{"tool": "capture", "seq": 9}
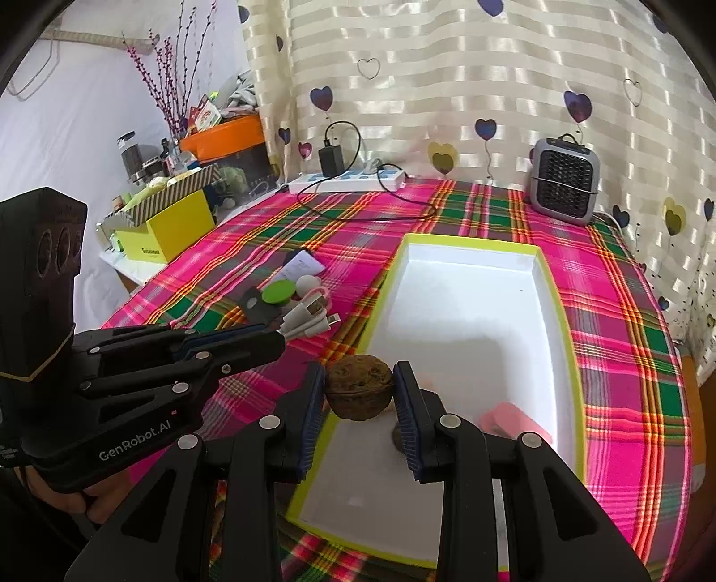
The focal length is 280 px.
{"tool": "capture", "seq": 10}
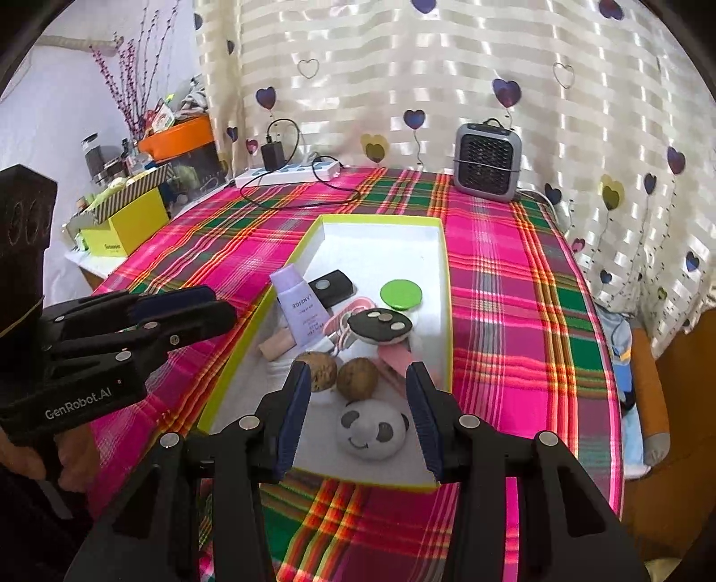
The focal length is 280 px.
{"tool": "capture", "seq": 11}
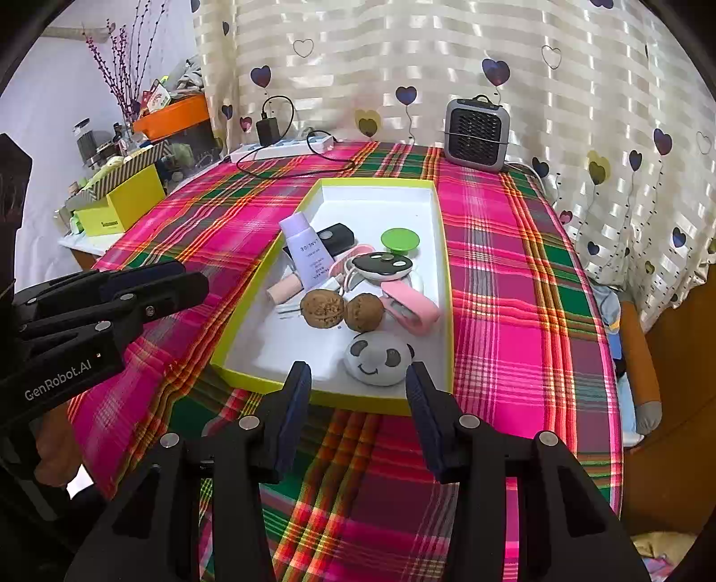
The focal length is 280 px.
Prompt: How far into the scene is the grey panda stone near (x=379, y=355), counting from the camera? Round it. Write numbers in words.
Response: seven inches

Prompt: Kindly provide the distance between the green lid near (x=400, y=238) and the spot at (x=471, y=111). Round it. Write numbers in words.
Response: thirteen inches

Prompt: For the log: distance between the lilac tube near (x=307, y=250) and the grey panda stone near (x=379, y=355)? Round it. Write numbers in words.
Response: four inches

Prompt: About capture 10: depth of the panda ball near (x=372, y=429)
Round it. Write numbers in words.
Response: six inches

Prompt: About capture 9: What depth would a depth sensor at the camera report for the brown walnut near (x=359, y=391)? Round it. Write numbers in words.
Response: four inches

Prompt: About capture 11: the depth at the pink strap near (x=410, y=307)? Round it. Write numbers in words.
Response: seven inches

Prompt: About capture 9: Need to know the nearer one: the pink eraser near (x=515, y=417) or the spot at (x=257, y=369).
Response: the pink eraser near (x=515, y=417)

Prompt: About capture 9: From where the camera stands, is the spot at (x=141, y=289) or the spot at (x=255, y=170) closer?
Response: the spot at (x=141, y=289)

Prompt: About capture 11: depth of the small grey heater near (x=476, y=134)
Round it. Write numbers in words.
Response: fifteen inches

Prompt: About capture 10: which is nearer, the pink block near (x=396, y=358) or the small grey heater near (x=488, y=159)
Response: the pink block

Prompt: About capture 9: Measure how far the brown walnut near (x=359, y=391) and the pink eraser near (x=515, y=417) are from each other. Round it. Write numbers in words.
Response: four inches

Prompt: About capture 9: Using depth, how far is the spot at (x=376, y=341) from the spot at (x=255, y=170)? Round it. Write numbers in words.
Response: twenty-three inches

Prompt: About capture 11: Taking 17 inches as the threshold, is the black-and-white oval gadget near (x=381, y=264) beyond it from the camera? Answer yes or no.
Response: no

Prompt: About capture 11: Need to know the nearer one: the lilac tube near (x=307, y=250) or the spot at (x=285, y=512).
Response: the spot at (x=285, y=512)

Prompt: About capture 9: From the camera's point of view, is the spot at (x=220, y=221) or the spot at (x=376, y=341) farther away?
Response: the spot at (x=220, y=221)

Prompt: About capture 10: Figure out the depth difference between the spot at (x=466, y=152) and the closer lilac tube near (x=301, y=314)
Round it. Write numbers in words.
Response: seven inches

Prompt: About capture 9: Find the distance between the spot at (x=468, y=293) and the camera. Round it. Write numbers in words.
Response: ten inches

